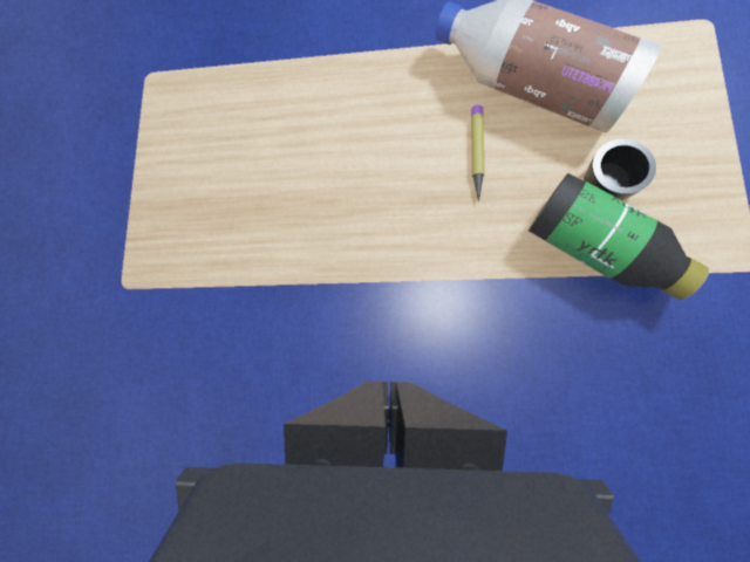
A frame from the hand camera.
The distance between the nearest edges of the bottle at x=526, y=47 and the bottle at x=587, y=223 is 5 centimetres.
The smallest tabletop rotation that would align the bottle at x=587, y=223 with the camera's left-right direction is 35 degrees.
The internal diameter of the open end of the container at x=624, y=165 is 4 centimetres.
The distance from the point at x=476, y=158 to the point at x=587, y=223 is 11 centimetres.
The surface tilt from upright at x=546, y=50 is 59 degrees.
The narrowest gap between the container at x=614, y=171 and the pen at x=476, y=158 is 8 centimetres.
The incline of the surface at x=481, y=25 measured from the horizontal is 40 degrees.
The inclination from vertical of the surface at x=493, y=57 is 30 degrees.
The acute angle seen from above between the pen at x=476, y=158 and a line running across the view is 88 degrees.
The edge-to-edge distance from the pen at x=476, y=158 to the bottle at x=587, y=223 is 5 centimetres.
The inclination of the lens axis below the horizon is 77 degrees.
